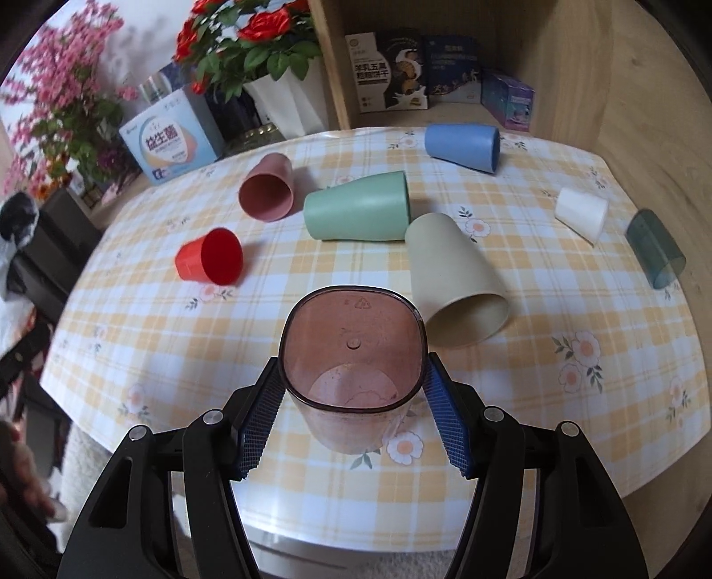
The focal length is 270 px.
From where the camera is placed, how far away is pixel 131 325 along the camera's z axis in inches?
11.75

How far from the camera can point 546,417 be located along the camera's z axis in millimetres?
166

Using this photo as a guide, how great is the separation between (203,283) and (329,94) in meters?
0.392

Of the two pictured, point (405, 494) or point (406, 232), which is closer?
point (405, 494)

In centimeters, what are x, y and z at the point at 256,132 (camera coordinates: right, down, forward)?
(-26.9, -46.4, 65.2)

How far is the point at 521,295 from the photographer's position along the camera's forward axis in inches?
9.05

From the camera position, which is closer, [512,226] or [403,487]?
[403,487]

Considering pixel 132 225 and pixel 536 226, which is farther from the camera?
pixel 132 225

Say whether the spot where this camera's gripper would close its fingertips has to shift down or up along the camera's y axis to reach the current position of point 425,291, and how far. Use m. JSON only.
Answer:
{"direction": "up", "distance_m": 0.040}

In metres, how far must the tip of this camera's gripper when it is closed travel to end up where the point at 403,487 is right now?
0.115

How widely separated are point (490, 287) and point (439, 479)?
0.467 ft

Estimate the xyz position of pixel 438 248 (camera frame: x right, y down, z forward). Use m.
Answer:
(0.067, -0.037, 0.204)

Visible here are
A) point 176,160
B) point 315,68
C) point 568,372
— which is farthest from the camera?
point 176,160

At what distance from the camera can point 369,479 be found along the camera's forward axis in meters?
0.171

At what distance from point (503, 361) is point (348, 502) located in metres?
0.167

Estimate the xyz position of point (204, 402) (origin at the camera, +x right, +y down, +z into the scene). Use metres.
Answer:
(-0.142, 0.102, 0.224)

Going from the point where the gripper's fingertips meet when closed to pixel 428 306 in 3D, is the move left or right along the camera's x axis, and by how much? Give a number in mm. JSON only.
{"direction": "right", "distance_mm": 51}

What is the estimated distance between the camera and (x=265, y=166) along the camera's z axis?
0.316 metres

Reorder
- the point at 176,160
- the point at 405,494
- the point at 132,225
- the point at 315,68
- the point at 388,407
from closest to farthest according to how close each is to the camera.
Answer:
1. the point at 388,407
2. the point at 405,494
3. the point at 315,68
4. the point at 132,225
5. the point at 176,160

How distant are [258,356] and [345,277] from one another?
0.377ft

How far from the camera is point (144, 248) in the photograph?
0.397m

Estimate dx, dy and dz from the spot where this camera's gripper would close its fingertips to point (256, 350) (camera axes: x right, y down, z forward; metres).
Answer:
(-0.091, 0.015, 0.118)

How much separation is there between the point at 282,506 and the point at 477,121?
751 millimetres

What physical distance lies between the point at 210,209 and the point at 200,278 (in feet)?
0.660

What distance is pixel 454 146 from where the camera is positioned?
0.327 metres

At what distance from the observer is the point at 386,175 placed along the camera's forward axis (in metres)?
0.247

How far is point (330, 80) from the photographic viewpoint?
1.190ft
